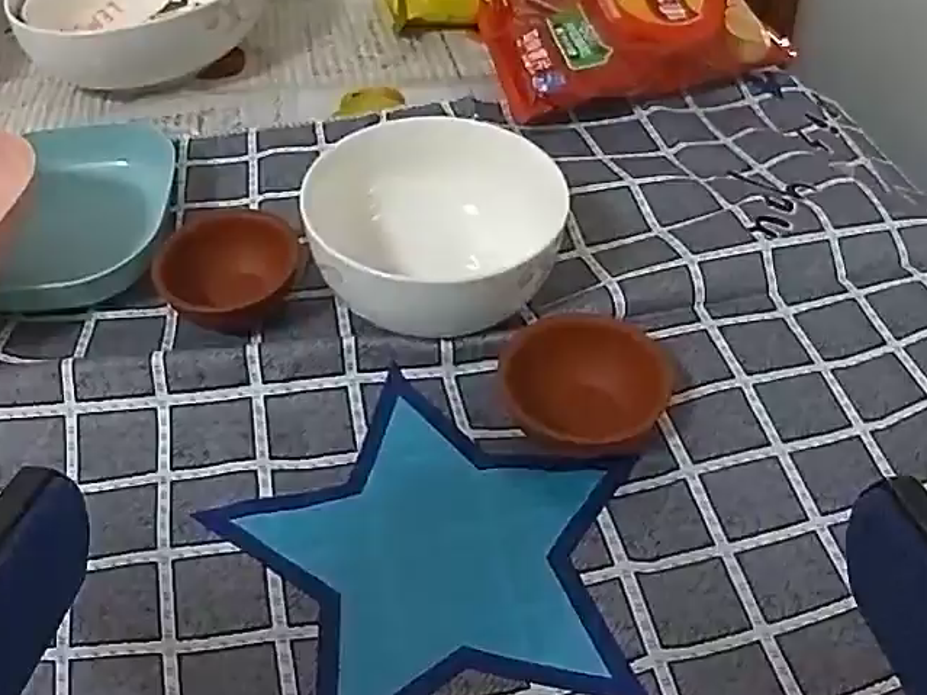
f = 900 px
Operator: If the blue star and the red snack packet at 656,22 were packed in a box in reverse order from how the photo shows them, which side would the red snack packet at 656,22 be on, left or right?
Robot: left
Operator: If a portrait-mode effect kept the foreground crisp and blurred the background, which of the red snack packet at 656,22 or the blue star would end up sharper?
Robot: the blue star
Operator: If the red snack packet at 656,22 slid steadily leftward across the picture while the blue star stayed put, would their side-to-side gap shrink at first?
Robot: yes
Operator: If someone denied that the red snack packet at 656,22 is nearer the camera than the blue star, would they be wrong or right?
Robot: right
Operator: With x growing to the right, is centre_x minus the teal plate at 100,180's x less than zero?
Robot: no
